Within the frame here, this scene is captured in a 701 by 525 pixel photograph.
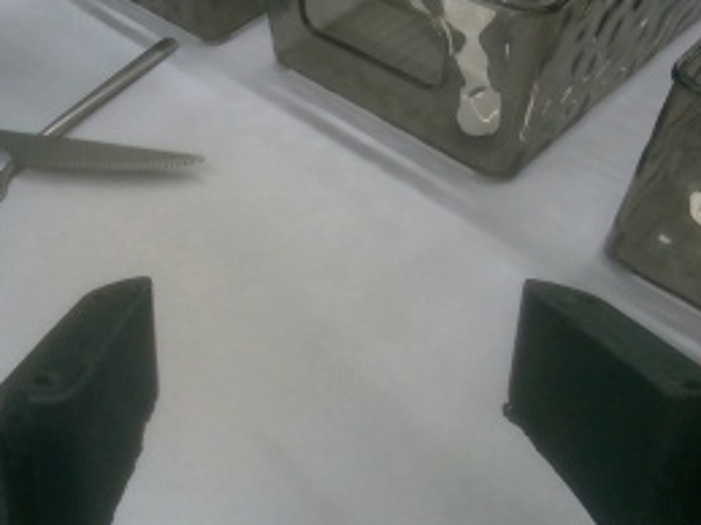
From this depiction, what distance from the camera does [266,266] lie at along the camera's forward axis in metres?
0.23

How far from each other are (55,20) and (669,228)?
36.8cm

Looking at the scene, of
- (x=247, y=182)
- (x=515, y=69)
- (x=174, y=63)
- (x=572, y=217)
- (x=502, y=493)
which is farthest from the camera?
(x=174, y=63)

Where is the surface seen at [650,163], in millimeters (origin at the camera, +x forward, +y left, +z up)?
(193, -91, 30)

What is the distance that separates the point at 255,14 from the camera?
34.4cm

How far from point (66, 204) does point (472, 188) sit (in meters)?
0.18

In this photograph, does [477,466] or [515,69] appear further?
[515,69]

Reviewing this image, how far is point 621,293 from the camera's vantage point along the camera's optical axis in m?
0.22

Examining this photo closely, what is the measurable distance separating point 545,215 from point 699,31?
0.15 m

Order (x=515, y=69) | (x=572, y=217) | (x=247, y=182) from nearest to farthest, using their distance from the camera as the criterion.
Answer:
(x=515, y=69), (x=572, y=217), (x=247, y=182)

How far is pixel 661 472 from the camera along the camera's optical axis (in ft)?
0.24

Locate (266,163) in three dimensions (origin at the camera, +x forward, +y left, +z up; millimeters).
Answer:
(271, 40, 46)

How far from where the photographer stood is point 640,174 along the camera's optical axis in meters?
0.20

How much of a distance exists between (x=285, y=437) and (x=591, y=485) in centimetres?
12.1

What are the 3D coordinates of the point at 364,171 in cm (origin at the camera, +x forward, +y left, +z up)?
(26.5, -0.5, 4.0)

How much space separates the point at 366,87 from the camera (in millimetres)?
277

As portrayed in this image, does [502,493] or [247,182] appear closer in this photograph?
[502,493]

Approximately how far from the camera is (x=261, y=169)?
0.885 feet

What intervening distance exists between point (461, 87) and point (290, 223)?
0.09 meters

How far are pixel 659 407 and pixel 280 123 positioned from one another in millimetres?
244

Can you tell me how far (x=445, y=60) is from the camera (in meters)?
0.23

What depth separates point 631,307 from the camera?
0.22 metres

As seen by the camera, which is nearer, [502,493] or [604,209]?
[502,493]
